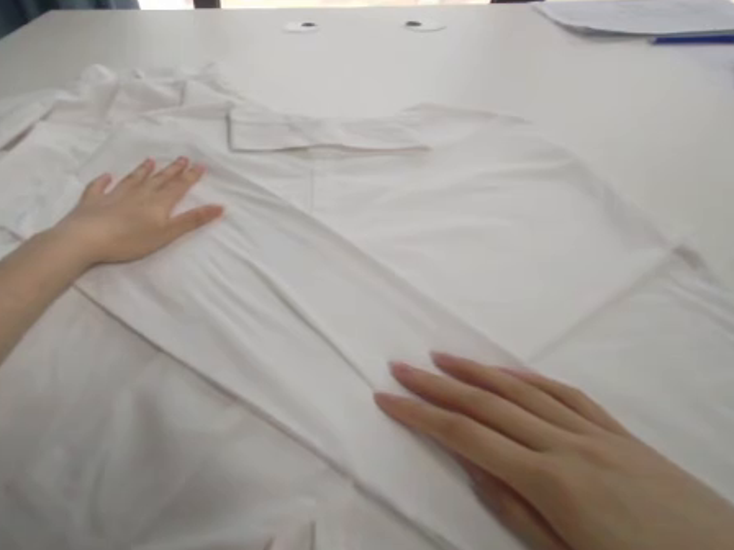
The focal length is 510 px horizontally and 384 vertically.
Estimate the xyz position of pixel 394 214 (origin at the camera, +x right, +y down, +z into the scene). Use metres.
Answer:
(0.019, -0.063, 0.407)

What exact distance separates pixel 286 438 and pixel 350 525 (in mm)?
51

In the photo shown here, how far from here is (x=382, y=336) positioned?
32.9cm

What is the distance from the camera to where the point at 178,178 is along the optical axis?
1.356 ft

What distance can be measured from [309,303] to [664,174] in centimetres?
34.9

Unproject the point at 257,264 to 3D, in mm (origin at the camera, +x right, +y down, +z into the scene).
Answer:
(-76, -9, 353)

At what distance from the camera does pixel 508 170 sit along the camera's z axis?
465mm

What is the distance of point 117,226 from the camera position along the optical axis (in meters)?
0.331

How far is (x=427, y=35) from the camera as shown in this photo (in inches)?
29.04

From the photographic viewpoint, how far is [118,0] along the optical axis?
0.958 metres

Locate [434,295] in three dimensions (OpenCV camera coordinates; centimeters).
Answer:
(4.0, 1.5, 35.6)

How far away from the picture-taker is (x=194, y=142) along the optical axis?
45.4cm

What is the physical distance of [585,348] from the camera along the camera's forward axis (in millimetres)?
345

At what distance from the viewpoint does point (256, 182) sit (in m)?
0.423
